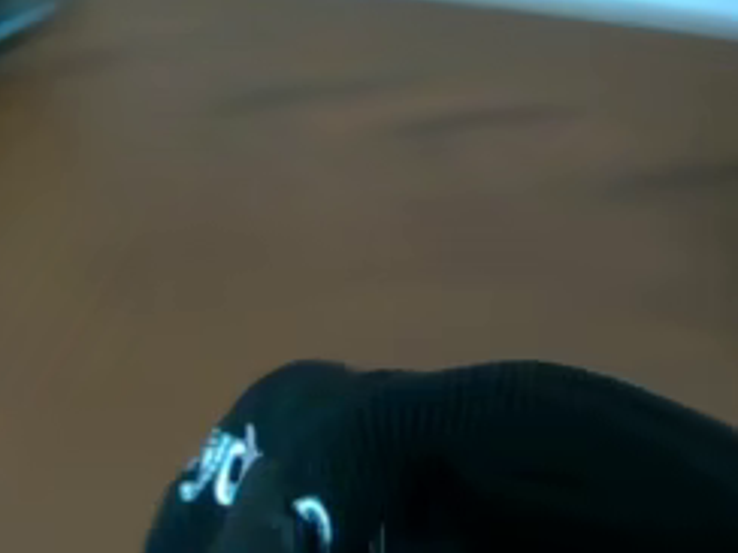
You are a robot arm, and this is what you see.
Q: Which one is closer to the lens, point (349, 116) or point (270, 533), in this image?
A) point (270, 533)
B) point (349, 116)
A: A)
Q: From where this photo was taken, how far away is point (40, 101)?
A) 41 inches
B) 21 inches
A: B)
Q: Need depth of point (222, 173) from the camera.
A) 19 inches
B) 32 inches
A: A)
